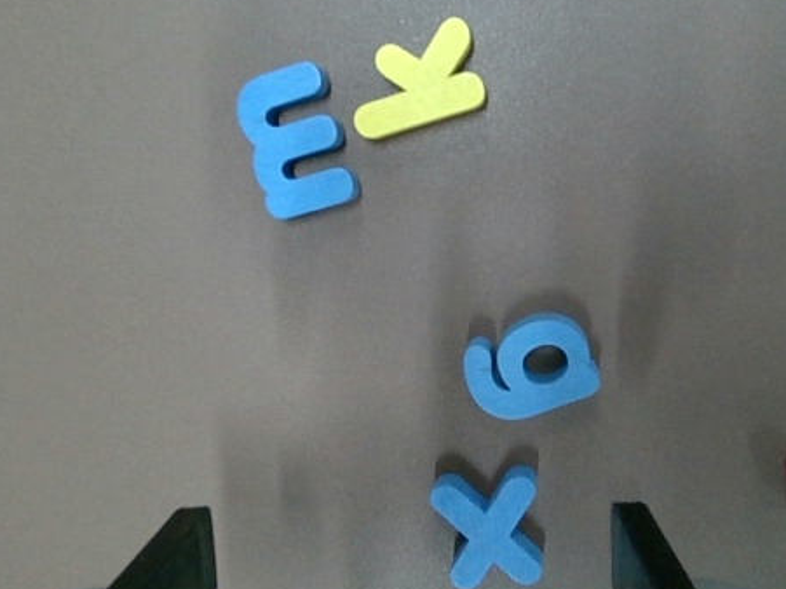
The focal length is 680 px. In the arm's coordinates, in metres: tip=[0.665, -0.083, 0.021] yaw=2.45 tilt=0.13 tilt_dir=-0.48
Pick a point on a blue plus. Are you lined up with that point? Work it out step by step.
Blue plus: pixel (487, 523)
Spot straight below the gripper: (429, 472)
Error right in the picture ~ 0.017 m
Error up in the picture ~ -0.011 m
Picture right, in the arm's axes = (cos(yaw), sin(yaw)) = (cos(2.45), sin(2.45)) = (-0.770, 0.638)
Picture up, in the arm's axes = (-sin(yaw), cos(yaw)) = (-0.638, -0.770)
Move = error right * picture right + error up * picture up = 0.017 * (-0.770, 0.638) + (-0.011) * (-0.638, -0.770) = (-0.006, 0.019) m
New position = tip + move = (0.665, -0.083) + (-0.006, 0.019) = (0.659, -0.064) m
Distance to move = sqrt((-0.006)**2 + 0.019**2) = 0.01992 m
Lined up (within 0.02 m)? 0.01992 < 0.02, so yes
